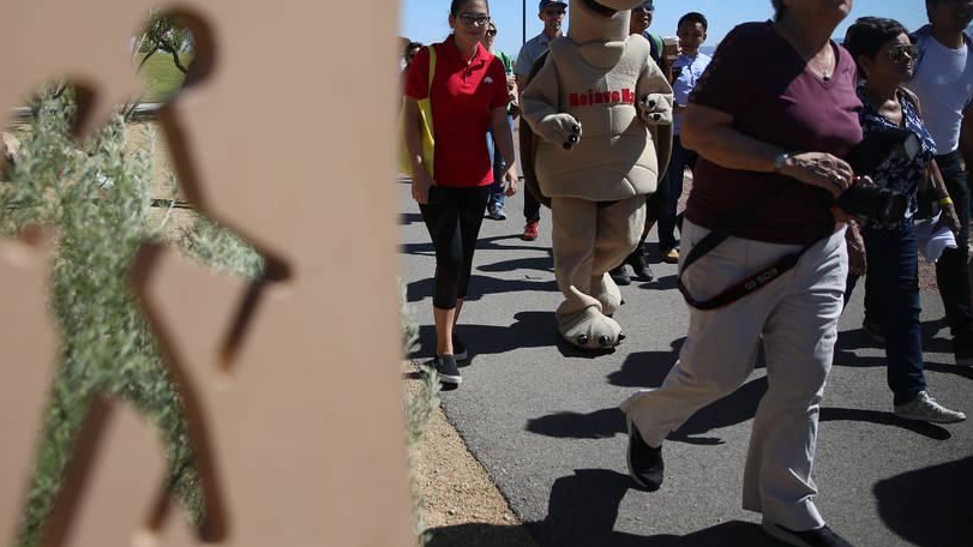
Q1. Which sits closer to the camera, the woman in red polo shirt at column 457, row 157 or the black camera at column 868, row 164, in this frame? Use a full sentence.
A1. For the woman in red polo shirt at column 457, row 157 versus the black camera at column 868, row 164, closer to the camera is the black camera.

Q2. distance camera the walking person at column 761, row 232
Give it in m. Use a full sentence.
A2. The distance from the camera to the walking person at column 761, row 232 is 2.59 m.

